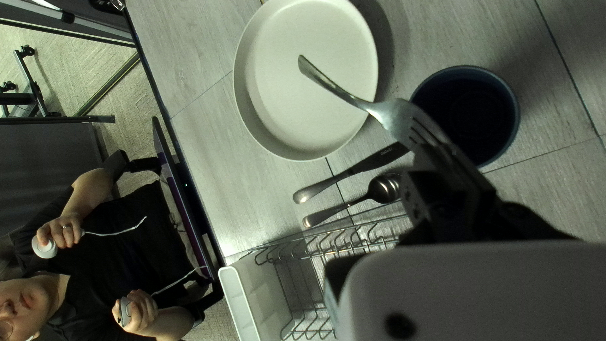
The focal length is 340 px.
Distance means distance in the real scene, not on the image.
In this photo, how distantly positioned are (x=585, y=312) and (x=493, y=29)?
40.1cm

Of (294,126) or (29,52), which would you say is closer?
(294,126)

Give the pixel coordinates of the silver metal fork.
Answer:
(378, 109)

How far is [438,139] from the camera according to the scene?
6.01 inches

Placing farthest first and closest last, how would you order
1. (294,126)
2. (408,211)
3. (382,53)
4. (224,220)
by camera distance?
(224,220)
(294,126)
(382,53)
(408,211)

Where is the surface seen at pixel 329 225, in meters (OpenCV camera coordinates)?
(0.047, 0.092, 0.542)

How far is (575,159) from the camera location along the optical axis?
365 millimetres

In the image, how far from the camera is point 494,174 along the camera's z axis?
1.335 feet

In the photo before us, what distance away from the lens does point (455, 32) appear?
15.95 inches

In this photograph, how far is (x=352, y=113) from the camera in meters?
0.49

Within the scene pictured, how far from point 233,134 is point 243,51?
0.485 ft

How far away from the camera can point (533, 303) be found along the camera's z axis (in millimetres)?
69

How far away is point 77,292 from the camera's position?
1046 mm

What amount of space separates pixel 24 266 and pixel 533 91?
139.7 cm

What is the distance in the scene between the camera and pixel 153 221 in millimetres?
1128

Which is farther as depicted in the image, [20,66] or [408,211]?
[20,66]

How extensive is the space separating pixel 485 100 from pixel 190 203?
565 millimetres

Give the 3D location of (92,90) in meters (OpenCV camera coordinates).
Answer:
(-1.548, -0.583, 2.556)
